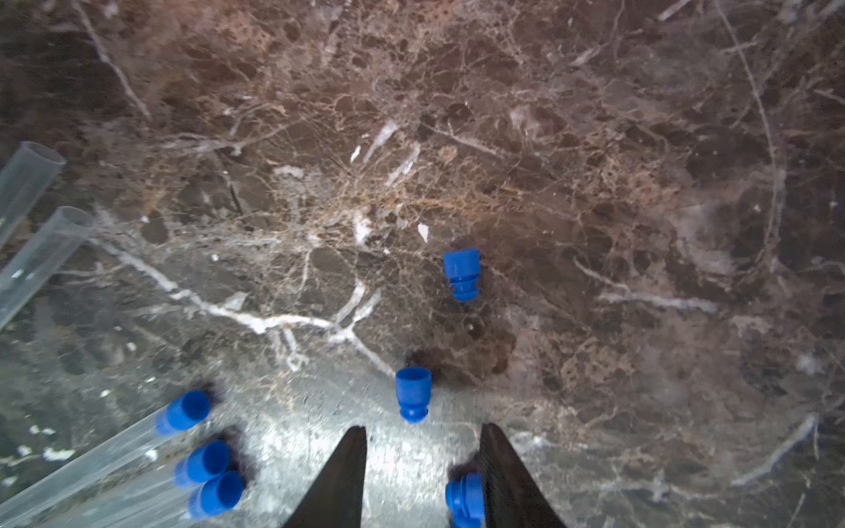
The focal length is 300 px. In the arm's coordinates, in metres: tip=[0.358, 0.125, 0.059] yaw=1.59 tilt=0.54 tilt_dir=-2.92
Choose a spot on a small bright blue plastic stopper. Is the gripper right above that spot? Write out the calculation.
Small bright blue plastic stopper: pixel (189, 409)
Going straight down, the gripper lands at: (428, 404)
Error right in the picture: about -0.117 m
Error up in the picture: about -0.010 m
Picture right, in the arm's axes = (cos(yaw), sin(yaw)) = (cos(1.59), sin(1.59)) = (-0.019, 1.000)
Picture up, in the arm's axes = (-sin(yaw), cos(yaw)) = (-1.000, -0.019)
Move = error right * picture right + error up * picture up = -0.117 * (-0.019, 1.000) + (-0.010) * (-1.000, -0.019) = (0.012, -0.117) m
New position = tip + move = (0.358, 0.125) + (0.012, -0.117) = (0.370, 0.008) m
Length of the move = sqrt(0.012^2 + (-0.117)^2) = 0.118 m
Lined up (within 0.02 m)? 0.118 >= 0.02, so no
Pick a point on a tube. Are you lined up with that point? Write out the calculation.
Tube: pixel (142, 437)
Going straight down, the gripper lands at: (428, 404)
Error right in the picture: about -0.150 m
Error up in the picture: about -0.026 m
Picture right, in the arm's axes = (cos(yaw), sin(yaw)) = (cos(1.59), sin(1.59)) = (-0.019, 1.000)
Picture up, in the arm's axes = (-sin(yaw), cos(yaw)) = (-1.000, -0.019)
Move = error right * picture right + error up * picture up = -0.150 * (-0.019, 1.000) + (-0.026) * (-1.000, -0.019) = (0.029, -0.150) m
New position = tip + move = (0.358, 0.125) + (0.029, -0.150) = (0.387, -0.025) m
Length of the move = sqrt(0.029^2 + (-0.150)^2) = 0.153 m
Lined up (within 0.02 m)? 0.153 >= 0.02, so no
